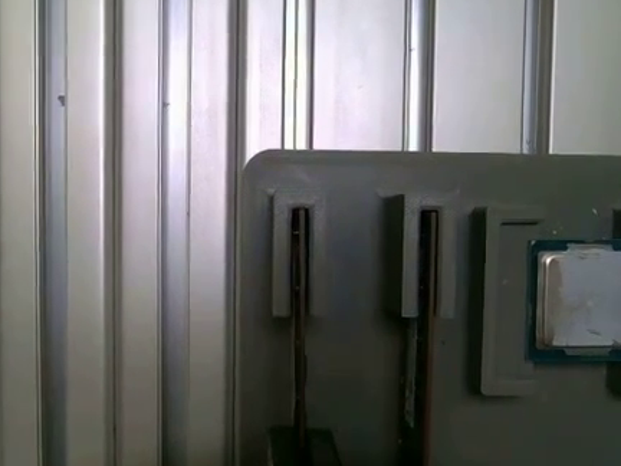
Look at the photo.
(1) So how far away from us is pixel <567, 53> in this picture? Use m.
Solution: 0.196 meters
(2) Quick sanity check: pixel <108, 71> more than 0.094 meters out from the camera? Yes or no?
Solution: yes
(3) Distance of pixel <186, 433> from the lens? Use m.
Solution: 0.181 meters
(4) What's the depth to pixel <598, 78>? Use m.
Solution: 0.197 meters
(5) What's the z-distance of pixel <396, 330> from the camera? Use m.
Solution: 0.179 meters
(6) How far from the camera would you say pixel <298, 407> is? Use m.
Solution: 0.171 meters
